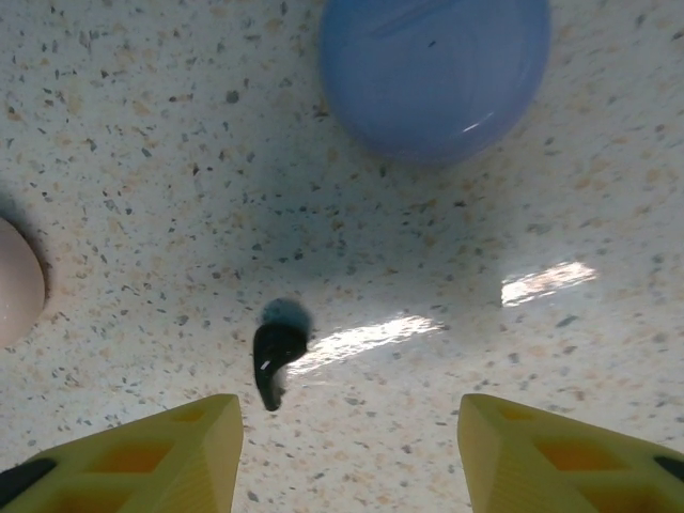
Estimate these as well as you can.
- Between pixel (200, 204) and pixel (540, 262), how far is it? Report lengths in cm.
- ~9.7 centimetres
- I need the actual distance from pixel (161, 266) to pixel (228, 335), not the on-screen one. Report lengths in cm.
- ~3.0 centimetres
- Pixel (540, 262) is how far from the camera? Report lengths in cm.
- ~11.3 centimetres
